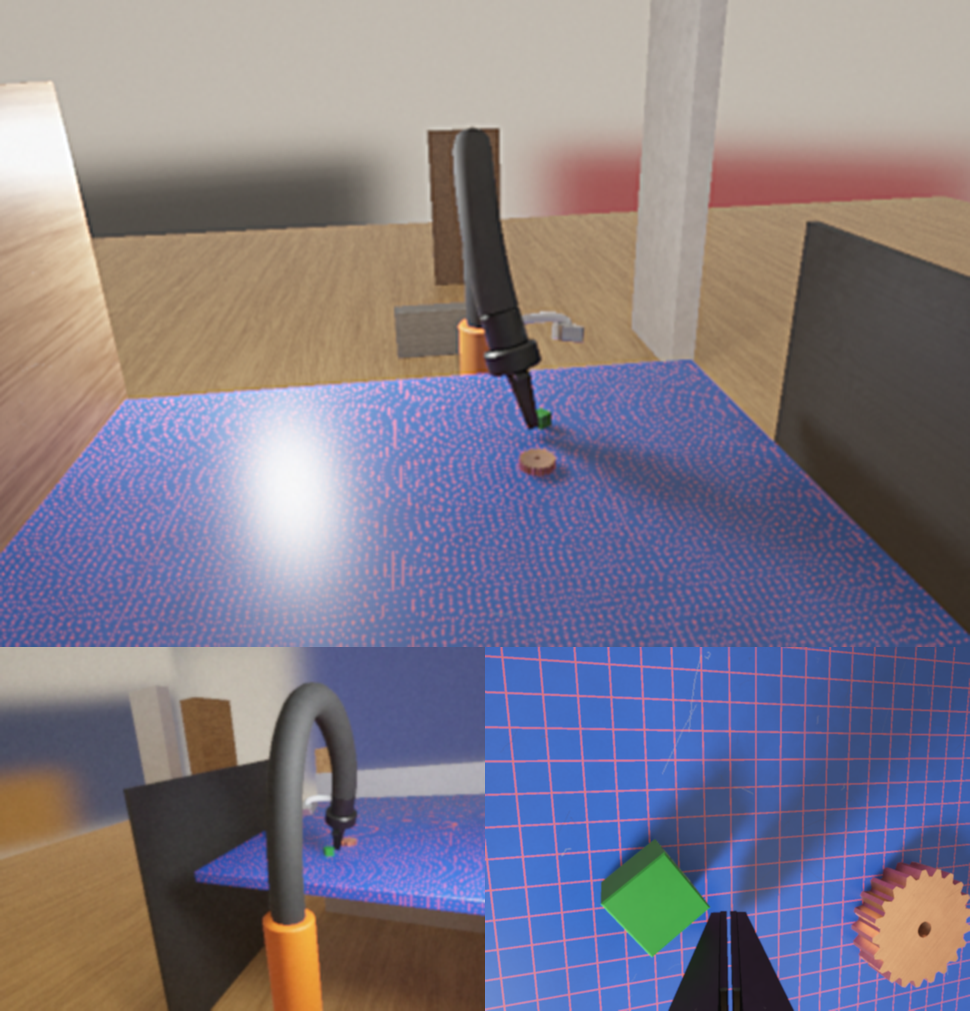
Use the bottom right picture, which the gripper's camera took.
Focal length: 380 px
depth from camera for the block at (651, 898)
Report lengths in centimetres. ~10.8 centimetres
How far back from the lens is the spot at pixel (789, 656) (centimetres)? ~13.4 centimetres
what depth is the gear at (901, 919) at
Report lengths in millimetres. ~150 millimetres
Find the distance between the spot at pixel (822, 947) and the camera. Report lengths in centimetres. ~15.7 centimetres
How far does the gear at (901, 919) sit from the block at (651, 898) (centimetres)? ~10.1 centimetres
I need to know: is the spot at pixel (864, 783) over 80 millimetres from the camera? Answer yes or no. Yes
